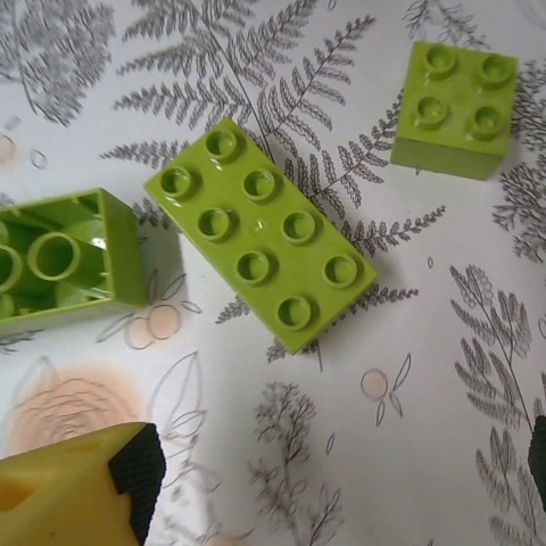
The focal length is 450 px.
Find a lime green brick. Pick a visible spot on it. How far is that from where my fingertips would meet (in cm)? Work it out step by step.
Where the fingertips would meet: pixel (346, 441), depth ≈ 9.3 cm
Lime green brick: pixel (258, 230), depth ≈ 12.0 cm
Forward = object depth − fingertip depth = 12.0 − 9.3 = 2.7 cm
Right of the fingertips ≈ -2.3 cm
Down from the fingertips ≈ -4.7 cm
Distance = √(forward² + right² + down²) = √(2.7² + (-2.3)² + (-4.7)²) = 5.9 cm
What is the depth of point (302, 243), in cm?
11.7
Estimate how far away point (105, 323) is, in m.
0.14
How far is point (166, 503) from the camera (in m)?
0.13
